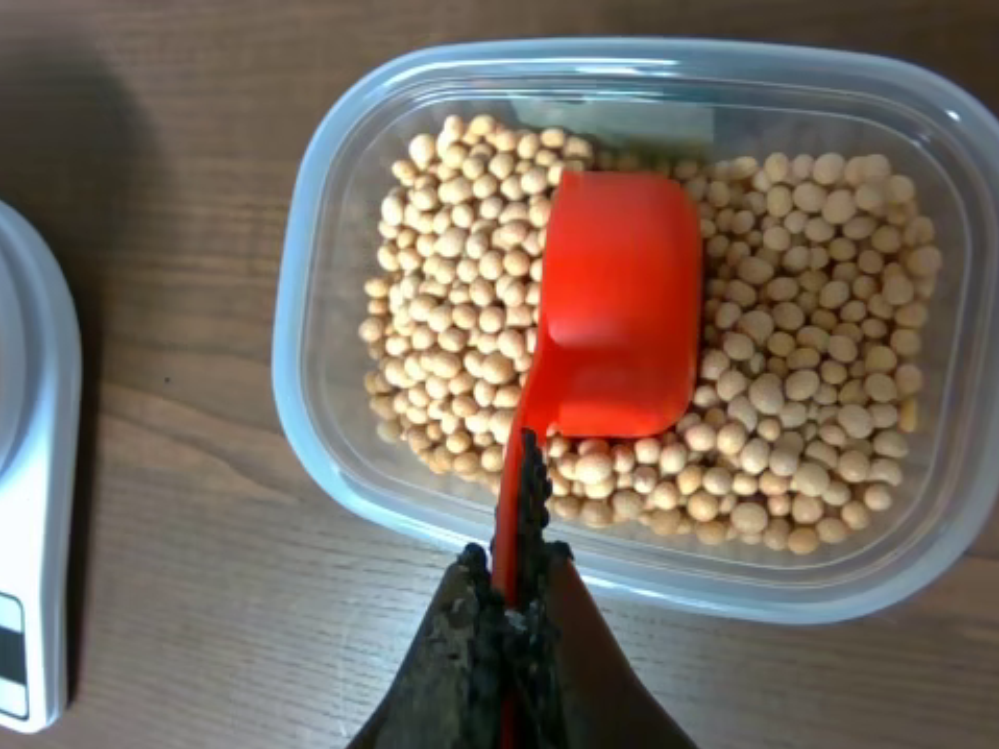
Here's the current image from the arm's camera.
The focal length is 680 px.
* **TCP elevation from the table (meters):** 0.130
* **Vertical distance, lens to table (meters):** 0.220
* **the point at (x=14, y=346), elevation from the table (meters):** 0.033
